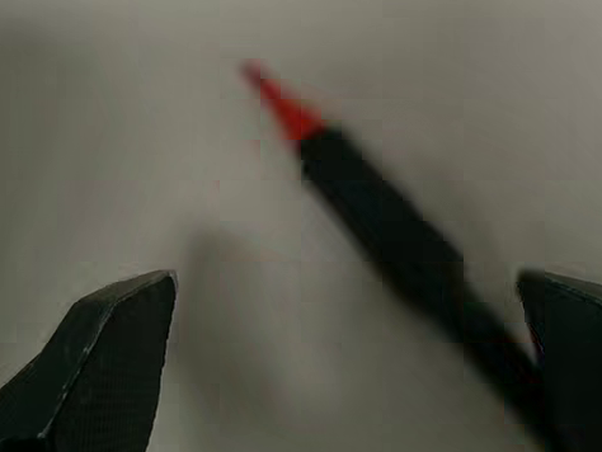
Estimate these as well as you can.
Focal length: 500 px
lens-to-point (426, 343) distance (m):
0.108
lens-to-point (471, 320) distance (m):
0.109
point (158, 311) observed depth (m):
0.089
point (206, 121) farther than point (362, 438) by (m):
0.028
